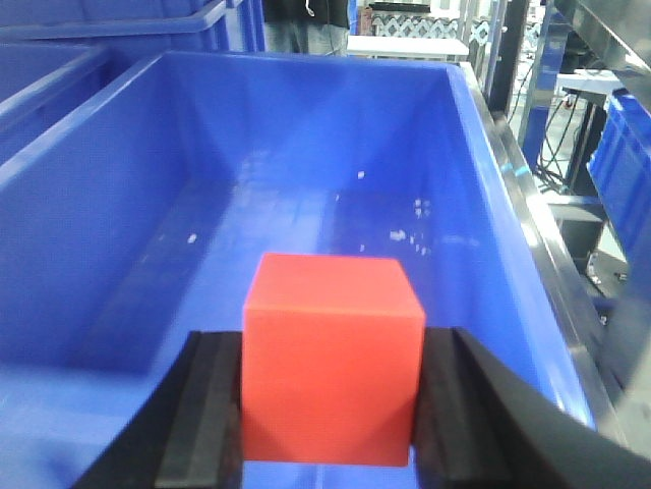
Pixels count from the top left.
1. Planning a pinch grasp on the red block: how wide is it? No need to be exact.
35 mm
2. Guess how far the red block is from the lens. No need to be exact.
96 mm
